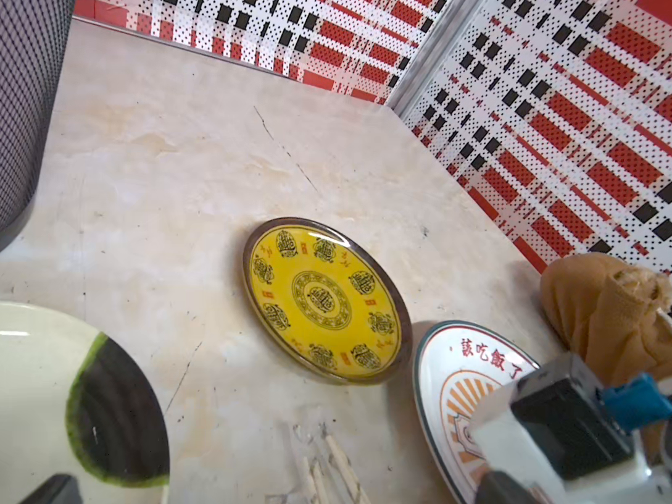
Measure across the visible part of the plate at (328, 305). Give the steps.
True size ~ 14.6 cm
Edge pixels: (262, 224), (387, 375)
Apparent size = sqrt((387 - 262)**2 + (375 - 224)**2) = 196 px
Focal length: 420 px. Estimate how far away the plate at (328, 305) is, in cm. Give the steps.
Depth = focal length * true size / apparent size = 420 * 14.6 / 196 = 31.3 cm
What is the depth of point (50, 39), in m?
0.19
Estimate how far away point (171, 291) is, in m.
0.28
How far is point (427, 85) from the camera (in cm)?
79.7
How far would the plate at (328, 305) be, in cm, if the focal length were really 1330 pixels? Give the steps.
Depth = focal length * true size / apparent size = 1330 * 14.6 / 196 = 99.1 cm
